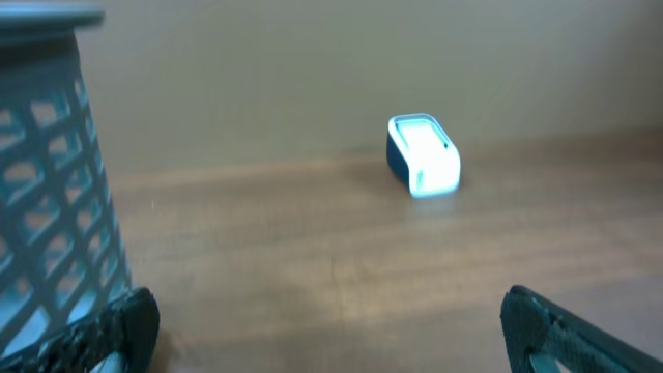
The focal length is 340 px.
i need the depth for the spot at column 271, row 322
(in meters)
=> 0.337
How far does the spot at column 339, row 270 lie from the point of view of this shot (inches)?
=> 15.6
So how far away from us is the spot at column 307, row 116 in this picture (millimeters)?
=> 618
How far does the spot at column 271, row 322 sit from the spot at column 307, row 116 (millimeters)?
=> 387
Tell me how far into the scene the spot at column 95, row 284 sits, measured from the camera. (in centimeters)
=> 22.1
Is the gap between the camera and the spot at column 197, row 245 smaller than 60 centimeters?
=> Yes.
